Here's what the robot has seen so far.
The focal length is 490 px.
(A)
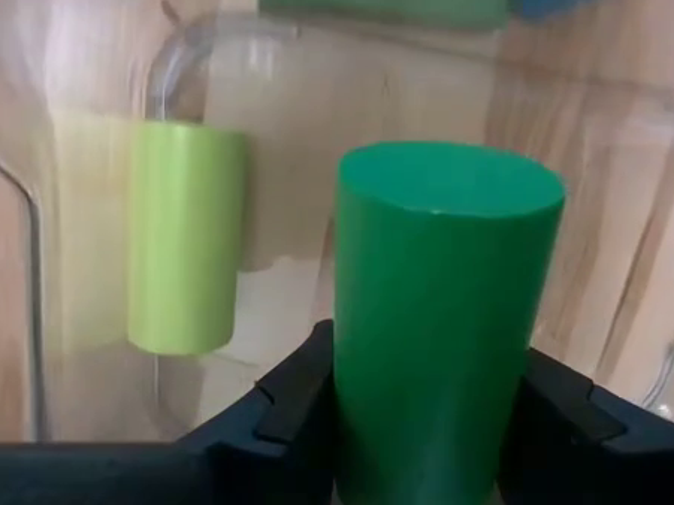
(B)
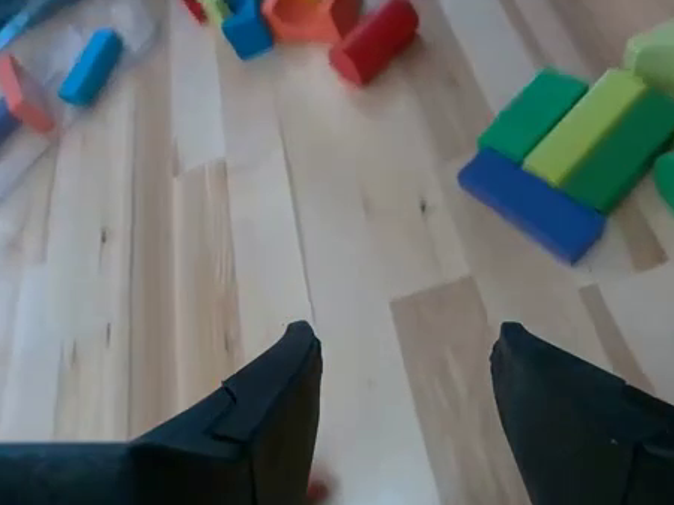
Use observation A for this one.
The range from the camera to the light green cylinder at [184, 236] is 124 millimeters.
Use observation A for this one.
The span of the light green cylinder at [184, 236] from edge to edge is 29 millimeters.
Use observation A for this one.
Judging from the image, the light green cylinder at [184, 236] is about 61 millimeters long.
